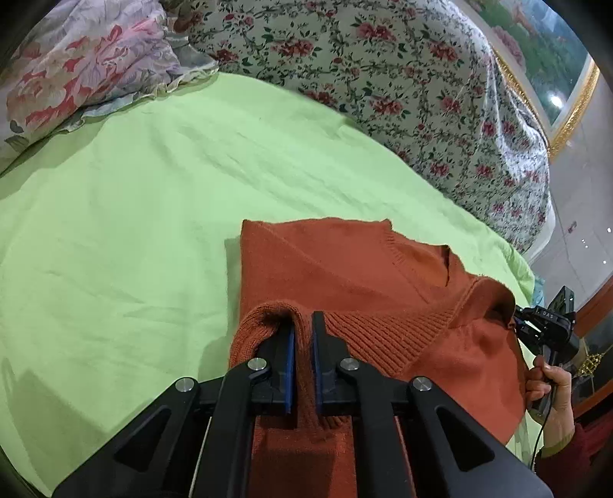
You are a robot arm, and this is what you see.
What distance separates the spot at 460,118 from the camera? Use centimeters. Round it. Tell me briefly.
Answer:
The spot at 460,118 sits 31 cm from the camera.
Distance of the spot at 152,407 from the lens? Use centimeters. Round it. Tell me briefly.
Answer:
Measured from the camera, the spot at 152,407 is 5 cm away.
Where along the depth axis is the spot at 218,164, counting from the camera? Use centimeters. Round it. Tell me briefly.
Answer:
Relative to the camera, the spot at 218,164 sits at a depth of 19 cm.
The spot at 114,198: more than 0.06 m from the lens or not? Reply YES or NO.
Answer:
YES
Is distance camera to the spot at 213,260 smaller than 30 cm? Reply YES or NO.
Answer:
YES
